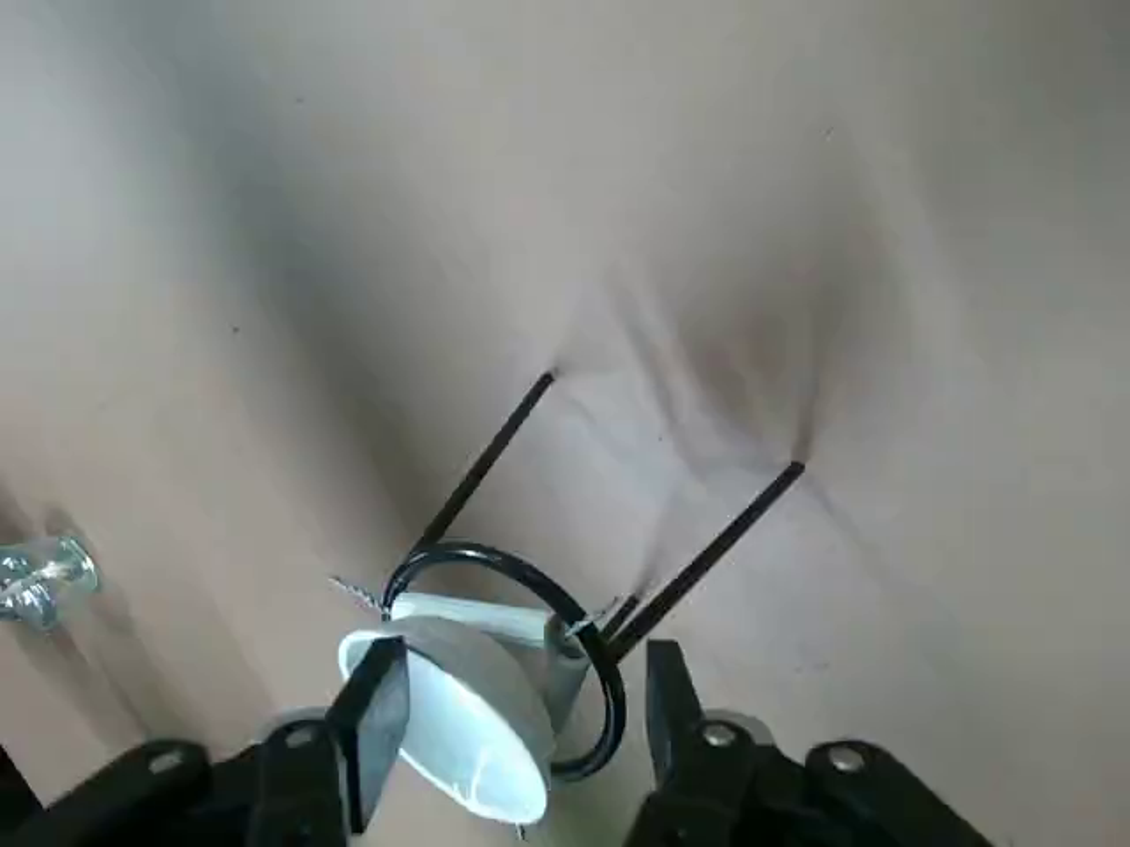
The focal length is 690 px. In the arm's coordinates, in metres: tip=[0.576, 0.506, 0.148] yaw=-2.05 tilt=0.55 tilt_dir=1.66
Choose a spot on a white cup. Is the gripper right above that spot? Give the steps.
White cup: pixel (463, 720)
Going straight down, the gripper lands at: (713, 436)
Gap right in the image ≈ -0.014 m
Gap up in the image ≈ -0.015 m
Image right, in the arm's axes = (cos(yaw), sin(yaw)) = (cos(-2.05), sin(-2.05)) = (-0.461, -0.887)
Image up, in the arm's axes = (-sin(yaw), cos(yaw)) = (0.887, -0.461)
Move = gap right · image right + gap up · image up = -0.014 · (-0.461, -0.887) + (-0.015) · (0.887, -0.461) = (-0.007, 0.019) m
Goal = tip + move = (0.576, 0.506) + (-0.007, 0.019) = (0.569, 0.525) m
Length of the move = √((-0.007)² + 0.019²) = 0.02025 m
Lined up (within 0.02 m)? 0.02025 ≥ 0.02, so no
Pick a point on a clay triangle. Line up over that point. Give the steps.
Clay triangle: pixel (467, 614)
Going straight down, the gripper lands at: (713, 436)
Gap right in the image ≈ -0.031 m
Gap up in the image ≈ -0.009 m
Image right, in the arm's axes = (cos(yaw), sin(yaw)) = (cos(-2.05), sin(-2.05)) = (-0.461, -0.887)
Image up, in the arm's axes = (-sin(yaw), cos(yaw)) = (0.887, -0.461)
Move = gap right · image right + gap up · image up = -0.031 · (-0.461, -0.887) + (-0.009) · (0.887, -0.461) = (0.006, 0.032) m
Goal = tip + move = (0.576, 0.506) + (0.006, 0.032) = (0.582, 0.538) m
Length of the move = √(0.006² + 0.032²) = 0.033 m
Lined up to begin with (within 0.02 m)? 0.033 ≥ 0.02, so no
